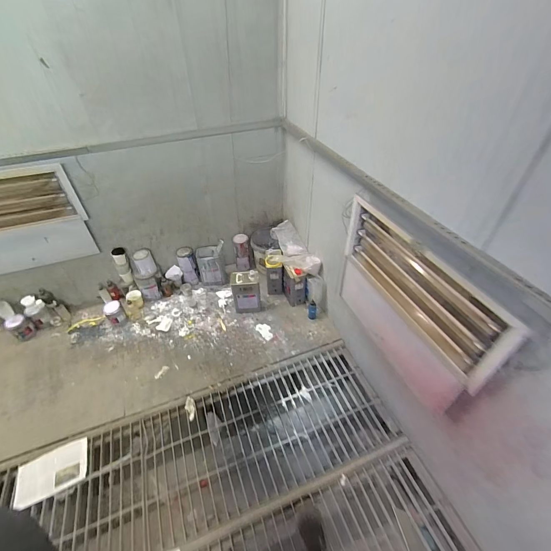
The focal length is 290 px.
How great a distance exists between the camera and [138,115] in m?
1.398

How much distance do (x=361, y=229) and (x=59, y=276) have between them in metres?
1.740

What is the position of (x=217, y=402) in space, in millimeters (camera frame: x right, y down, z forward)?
(-290, 632, 1468)

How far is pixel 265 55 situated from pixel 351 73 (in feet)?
2.046

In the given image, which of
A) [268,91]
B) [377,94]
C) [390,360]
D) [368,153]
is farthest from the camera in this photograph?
[268,91]

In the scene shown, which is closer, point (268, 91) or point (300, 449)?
point (300, 449)

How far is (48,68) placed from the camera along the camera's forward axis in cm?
116.7

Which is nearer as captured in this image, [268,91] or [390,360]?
[390,360]

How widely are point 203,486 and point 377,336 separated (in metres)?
0.962

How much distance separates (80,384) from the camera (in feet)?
4.981

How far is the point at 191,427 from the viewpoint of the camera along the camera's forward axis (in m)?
1.383

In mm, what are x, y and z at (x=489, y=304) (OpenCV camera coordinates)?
(519, 70, 714)

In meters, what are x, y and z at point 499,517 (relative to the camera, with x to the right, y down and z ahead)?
(0.675, 0.730, 0.888)

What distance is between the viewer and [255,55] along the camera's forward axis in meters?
1.437

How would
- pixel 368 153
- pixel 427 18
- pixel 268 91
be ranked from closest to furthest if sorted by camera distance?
1. pixel 427 18
2. pixel 368 153
3. pixel 268 91

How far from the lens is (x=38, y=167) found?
4.387 ft

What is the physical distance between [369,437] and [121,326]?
4.843 feet

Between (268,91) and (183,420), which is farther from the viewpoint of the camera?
(268,91)

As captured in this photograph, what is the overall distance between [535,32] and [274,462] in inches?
60.64

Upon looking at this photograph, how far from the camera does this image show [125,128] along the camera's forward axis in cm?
140.6

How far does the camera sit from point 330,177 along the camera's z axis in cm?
137.7

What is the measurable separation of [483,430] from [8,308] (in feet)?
7.318

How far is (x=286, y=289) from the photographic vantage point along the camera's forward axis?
187.3cm
